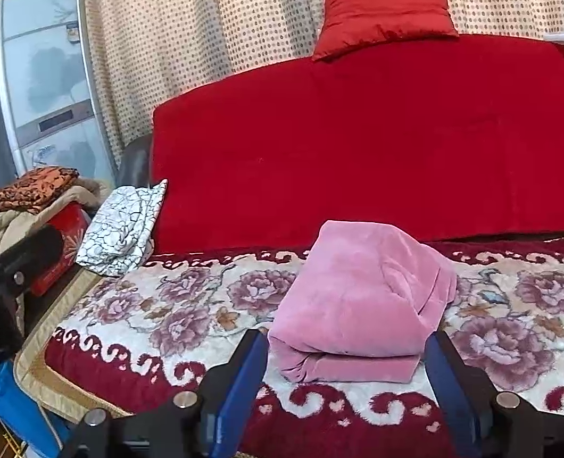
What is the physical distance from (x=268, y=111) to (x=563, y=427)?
3.079 feet

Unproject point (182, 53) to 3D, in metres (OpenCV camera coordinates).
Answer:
(-0.436, -0.711, 1.161)

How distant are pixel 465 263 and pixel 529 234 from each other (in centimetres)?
19.8

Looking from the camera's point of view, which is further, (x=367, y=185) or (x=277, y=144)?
(x=277, y=144)

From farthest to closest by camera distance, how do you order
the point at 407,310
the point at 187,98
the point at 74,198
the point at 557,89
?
the point at 187,98 → the point at 74,198 → the point at 557,89 → the point at 407,310

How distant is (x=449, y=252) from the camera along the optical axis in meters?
0.583

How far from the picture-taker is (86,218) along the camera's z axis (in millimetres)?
1003

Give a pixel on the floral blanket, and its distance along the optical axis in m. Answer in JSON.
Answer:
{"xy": [550, 315], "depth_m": 0.340}

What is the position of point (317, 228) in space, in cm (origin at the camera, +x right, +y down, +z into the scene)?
(8.6, -0.1, 78.0)

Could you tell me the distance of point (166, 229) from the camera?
100.1 centimetres

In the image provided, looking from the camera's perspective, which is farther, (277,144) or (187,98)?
(187,98)

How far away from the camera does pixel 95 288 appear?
0.873 m

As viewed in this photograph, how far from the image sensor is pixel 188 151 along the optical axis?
1.023 metres

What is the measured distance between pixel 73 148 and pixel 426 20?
1471 mm

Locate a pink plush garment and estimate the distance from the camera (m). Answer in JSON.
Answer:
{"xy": [364, 299], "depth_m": 0.354}

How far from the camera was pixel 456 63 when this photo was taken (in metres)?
0.654

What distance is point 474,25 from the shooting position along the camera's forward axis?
777 mm

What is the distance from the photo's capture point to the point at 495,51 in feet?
1.998

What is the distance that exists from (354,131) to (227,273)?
456 mm
